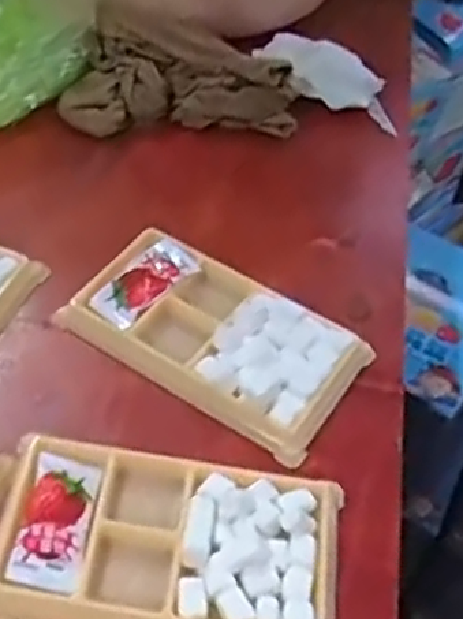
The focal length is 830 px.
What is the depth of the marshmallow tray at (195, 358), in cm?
40.1
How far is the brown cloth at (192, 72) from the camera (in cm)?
52.1
